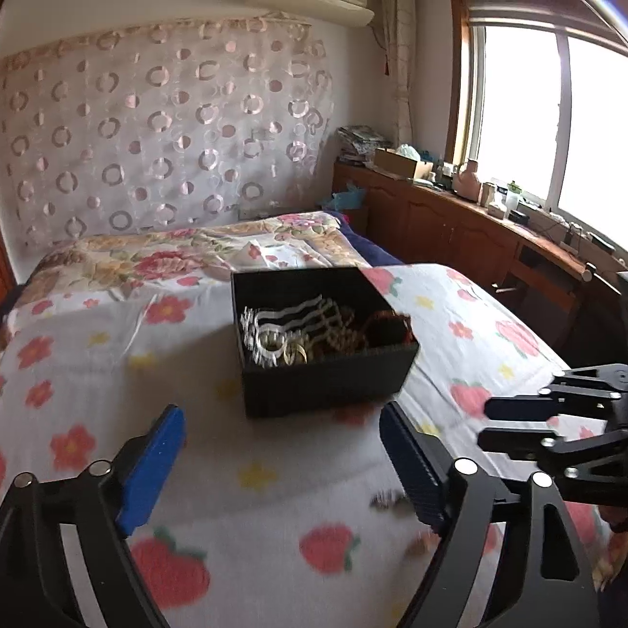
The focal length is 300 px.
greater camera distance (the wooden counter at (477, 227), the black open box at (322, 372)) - the wooden counter
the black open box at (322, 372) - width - 13.0 centimeters
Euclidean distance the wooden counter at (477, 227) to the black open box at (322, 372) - 139.4 centimeters
